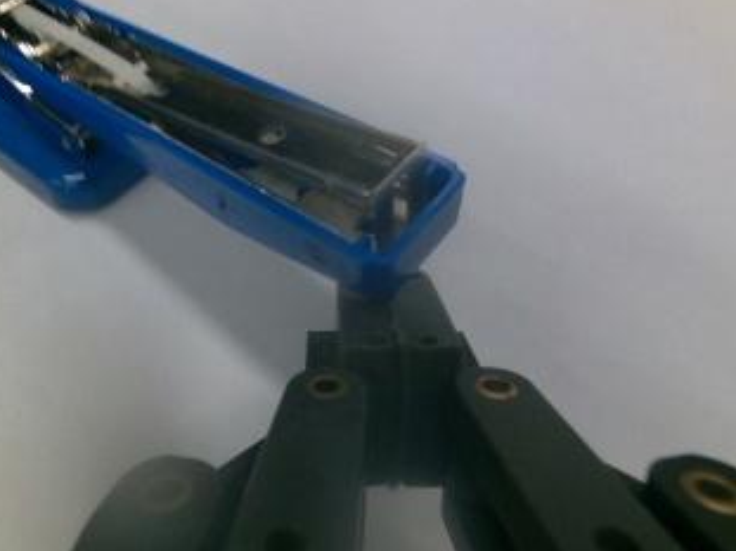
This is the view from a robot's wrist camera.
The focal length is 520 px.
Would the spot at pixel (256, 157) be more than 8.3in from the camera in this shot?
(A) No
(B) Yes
(A)

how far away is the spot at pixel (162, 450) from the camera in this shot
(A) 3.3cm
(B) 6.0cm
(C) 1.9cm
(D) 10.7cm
(D)

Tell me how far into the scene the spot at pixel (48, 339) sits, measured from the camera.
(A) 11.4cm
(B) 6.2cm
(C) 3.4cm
(A)

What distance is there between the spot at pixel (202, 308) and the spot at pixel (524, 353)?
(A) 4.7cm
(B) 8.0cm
(B)

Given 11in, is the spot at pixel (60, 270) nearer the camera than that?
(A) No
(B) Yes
(B)

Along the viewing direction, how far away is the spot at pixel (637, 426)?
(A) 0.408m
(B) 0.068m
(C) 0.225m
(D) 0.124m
(D)

